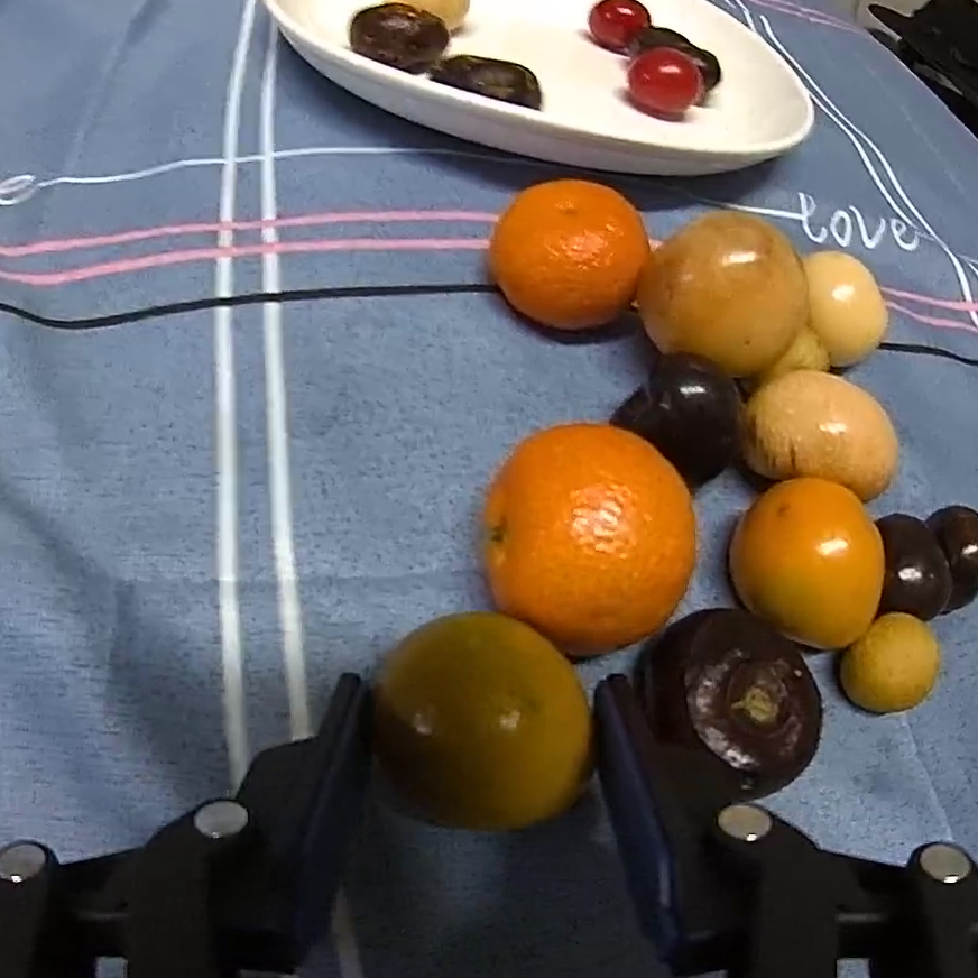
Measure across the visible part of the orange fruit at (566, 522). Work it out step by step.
True size: about 4.3 cm
Opposite edges: (494, 477), (682, 595)
Size in pixels = sqrt((682 - 494)^2 + (595 - 477)^2) = 222 px
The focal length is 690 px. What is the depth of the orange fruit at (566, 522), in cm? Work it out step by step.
Depth = focal length * true size / size in pixels = 690 * 4.3 / 222 = 13.4 cm
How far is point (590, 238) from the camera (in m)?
0.169
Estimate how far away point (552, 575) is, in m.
0.124
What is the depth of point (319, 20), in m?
0.243
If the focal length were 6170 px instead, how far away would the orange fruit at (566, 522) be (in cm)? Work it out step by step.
Depth = focal length * true size / size in pixels = 6170 * 4.3 / 222 = 119.5 cm
